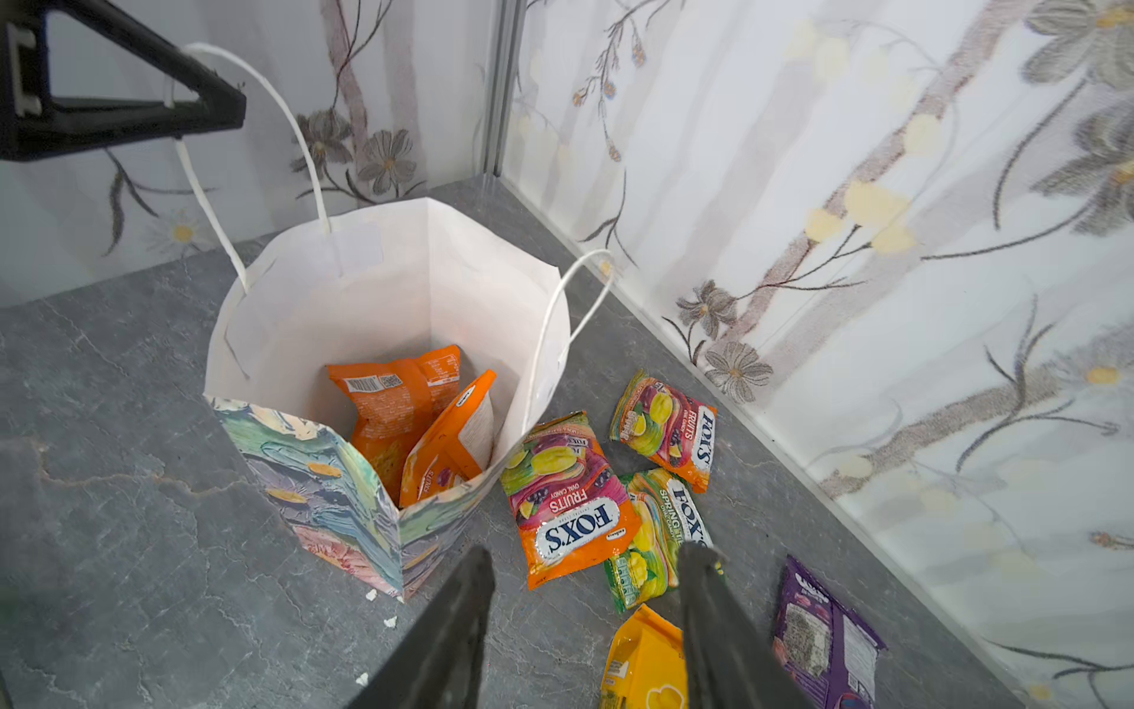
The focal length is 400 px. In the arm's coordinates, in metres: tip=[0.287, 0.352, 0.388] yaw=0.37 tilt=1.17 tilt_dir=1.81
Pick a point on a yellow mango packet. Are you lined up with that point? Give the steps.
Yellow mango packet: pixel (644, 680)
Where the gripper would land if lowered straight down: (461, 660)
Offset right in the image ≈ 0.155 m
Offset up in the image ≈ -0.013 m
Image right, in the arm's axes = (cos(yaw), sin(yaw)) = (cos(0.37), sin(0.37)) = (0.932, 0.362)
Image up, in the arm's axes = (-sin(yaw), cos(yaw)) = (-0.362, 0.932)
Move = offset right × image right + offset up × image up = 0.155 × (0.932, 0.362) + (-0.013) × (-0.362, 0.932) = (0.149, 0.044) m
Target = tip + move = (0.287, 0.352) + (0.149, 0.044) = (0.436, 0.396) m
Length of the move = √(0.149² + 0.044²) = 0.155 m
Lined up (within 0.02 m)? 0.155 ≥ 0.02, so no
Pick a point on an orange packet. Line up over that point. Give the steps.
Orange packet: pixel (403, 392)
Where the gripper would land if lowered straight down: (461, 660)
Offset right in the image ≈ -0.091 m
Offset up in the image ≈ 0.166 m
Image right, in the arm's axes = (cos(yaw), sin(yaw)) = (cos(0.37), sin(0.37)) = (0.932, 0.362)
Image up, in the arm's axes = (-sin(yaw), cos(yaw)) = (-0.362, 0.932)
Move = offset right × image right + offset up × image up = -0.091 × (0.932, 0.362) + 0.166 × (-0.362, 0.932) = (-0.145, 0.122) m
Target = tip + move = (0.287, 0.352) + (-0.145, 0.122) = (0.142, 0.474) m
Length of the move = √((-0.145)² + 0.122²) = 0.189 m
Lined up before the move (within 0.02 m)? 0.189 ≥ 0.02, so no
